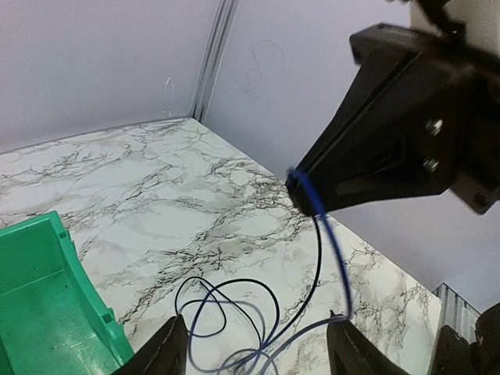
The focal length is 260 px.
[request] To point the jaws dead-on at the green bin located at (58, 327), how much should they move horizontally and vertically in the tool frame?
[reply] Shift 188 mm to the left and 104 mm down.
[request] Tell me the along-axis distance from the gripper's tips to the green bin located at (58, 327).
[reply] Roughly 47 mm ahead of the tips.
